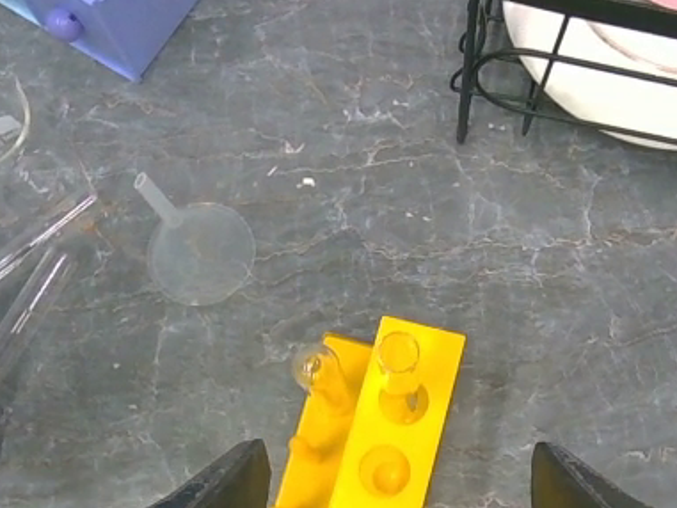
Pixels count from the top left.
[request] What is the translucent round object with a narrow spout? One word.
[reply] Funnel
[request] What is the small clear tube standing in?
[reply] The small clear tube is standing in a hole in the yellow block.
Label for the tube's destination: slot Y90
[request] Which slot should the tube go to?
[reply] The tube should go to slot Y90.
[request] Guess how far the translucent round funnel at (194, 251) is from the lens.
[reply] Somewhere near 41.1 centimetres.
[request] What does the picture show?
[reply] A grey marbled surface holds a yellow block with a clear tube in it, a translucent funnel, clear tubes, a blue-purple object and a black wire rack with a white round item.
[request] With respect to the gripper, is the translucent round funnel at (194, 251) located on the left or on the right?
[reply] For the translucent round funnel at (194, 251), it's left.
